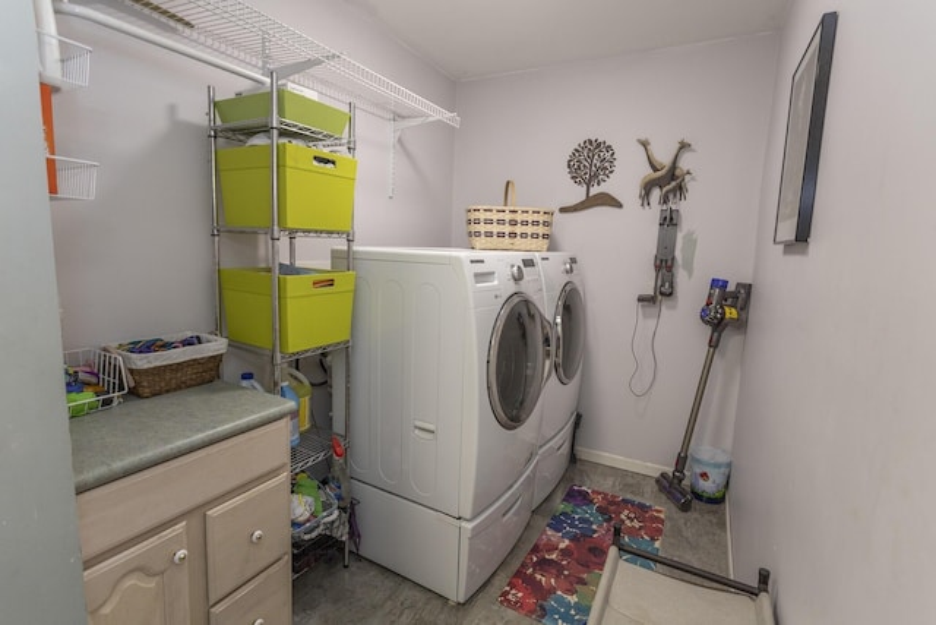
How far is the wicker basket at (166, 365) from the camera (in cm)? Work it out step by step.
Endpoints: (122, 367), (228, 349)
Actual span ≈ 32.7 cm
Span in pixels = √((228 − 122)² + (367 − 349)²) = 108 px
Focal length ≈ 460 px
Depth = focal length × actual span ÷ span in pixels = 460 × 32.7 ÷ 108 = 139.3 cm
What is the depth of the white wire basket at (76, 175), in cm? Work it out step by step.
Endpoints: (47, 177), (97, 177)
Actual span ≈ 13.7 cm
Span in pixels = 97 − 47 = 50 px
Depth = focal length × actual span ÷ span in pixels = 460 × 13.7 ÷ 50 = 126.0 cm
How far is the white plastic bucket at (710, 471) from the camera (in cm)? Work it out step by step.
Endpoints: (710, 447), (710, 503)
Actual span ≈ 31.8 cm
Span in pixels = 503 − 447 = 56 px
Depth = focal length × actual span ÷ span in pixels = 460 × 31.8 ÷ 56 = 261.2 cm
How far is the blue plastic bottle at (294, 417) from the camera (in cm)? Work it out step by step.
Endpoints: (283, 381), (296, 446)
Actual span ≈ 26.2 cm
Span in pixels = √((296 − 283)² + (446 − 381)²) = 66 px
Depth = focal length × actual span ÷ span in pixels = 460 × 26.2 ÷ 66 = 182.6 cm
